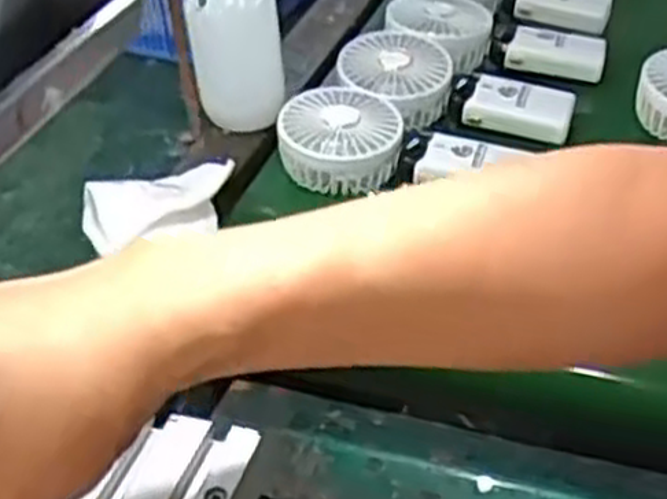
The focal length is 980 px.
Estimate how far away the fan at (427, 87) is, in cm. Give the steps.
Opposite edges: (343, 51), (565, 141)
Real size ~ 18.8 cm
Apparent size = sqrt((565 - 343)**2 + (141 - 51)**2) = 240 px
Depth = focal length * real size / apparent size = 980 * 18.8 / 240 = 76.8 cm
